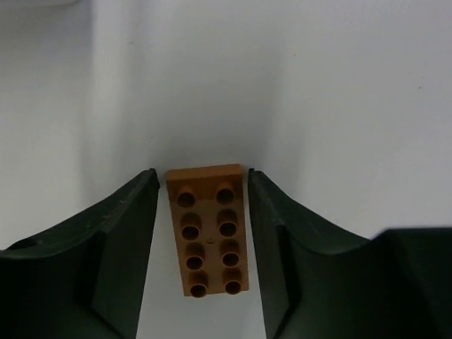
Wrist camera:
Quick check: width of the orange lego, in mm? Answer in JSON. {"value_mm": 29}
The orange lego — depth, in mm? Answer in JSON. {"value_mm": 143}
